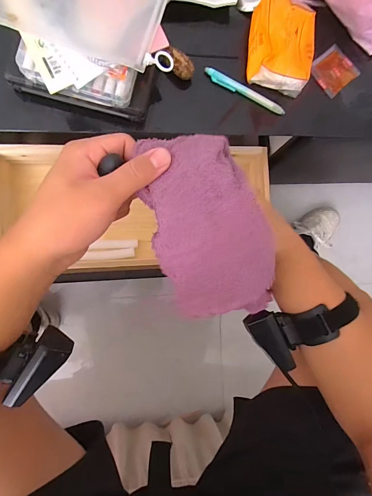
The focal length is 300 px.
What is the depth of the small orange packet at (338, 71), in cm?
50.1
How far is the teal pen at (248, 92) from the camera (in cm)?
47.6
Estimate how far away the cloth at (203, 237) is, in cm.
23.3
